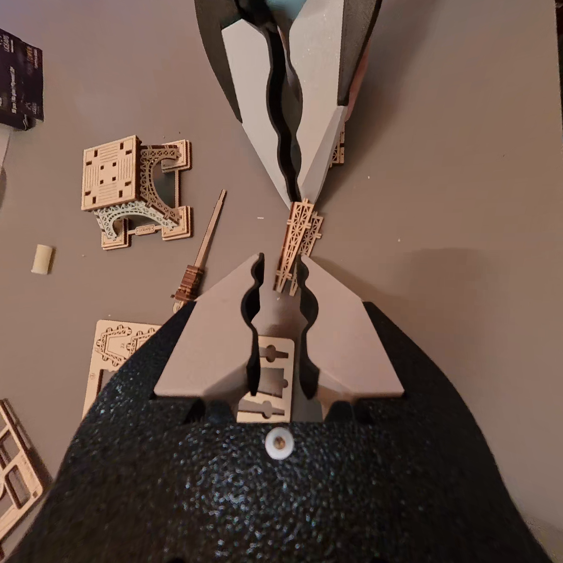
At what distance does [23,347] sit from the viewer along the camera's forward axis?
21.1 centimetres

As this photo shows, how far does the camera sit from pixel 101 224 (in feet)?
0.610

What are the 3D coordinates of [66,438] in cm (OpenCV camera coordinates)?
(-17.4, 12.7, 19.1)

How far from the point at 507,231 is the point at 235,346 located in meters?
0.174

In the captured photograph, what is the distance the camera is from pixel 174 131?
0.205m

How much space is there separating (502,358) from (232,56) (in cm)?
22.4

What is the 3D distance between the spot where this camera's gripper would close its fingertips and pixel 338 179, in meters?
0.074

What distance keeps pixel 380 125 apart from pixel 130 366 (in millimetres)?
204

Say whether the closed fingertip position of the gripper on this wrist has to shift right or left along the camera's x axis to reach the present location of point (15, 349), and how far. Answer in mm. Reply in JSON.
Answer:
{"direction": "left", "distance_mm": 240}

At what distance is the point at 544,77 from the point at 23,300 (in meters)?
0.436

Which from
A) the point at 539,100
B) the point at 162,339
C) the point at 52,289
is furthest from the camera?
the point at 52,289

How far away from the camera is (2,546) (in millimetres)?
191

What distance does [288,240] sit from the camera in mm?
152

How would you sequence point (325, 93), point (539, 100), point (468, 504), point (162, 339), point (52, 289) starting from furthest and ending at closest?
point (52, 289), point (539, 100), point (325, 93), point (162, 339), point (468, 504)

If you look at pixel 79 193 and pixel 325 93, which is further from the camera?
pixel 79 193

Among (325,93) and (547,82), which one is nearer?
(325,93)

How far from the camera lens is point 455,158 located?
15.5cm

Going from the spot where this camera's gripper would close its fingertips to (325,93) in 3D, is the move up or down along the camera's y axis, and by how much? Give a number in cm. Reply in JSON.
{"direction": "up", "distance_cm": 7.8}

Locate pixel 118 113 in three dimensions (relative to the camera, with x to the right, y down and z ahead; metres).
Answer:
(-0.153, -0.157, 0.221)

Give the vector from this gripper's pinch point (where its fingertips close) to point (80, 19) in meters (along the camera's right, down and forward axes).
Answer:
(-0.210, -0.259, 0.094)

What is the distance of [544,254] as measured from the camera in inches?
5.43

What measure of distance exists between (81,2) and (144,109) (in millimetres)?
166

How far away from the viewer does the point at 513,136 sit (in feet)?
0.489

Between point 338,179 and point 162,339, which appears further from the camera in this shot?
point 338,179

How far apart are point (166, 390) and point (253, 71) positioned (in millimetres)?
153

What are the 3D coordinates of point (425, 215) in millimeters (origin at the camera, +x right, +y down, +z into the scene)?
(94, -43, 154)

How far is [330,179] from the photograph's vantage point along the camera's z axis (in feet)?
0.561
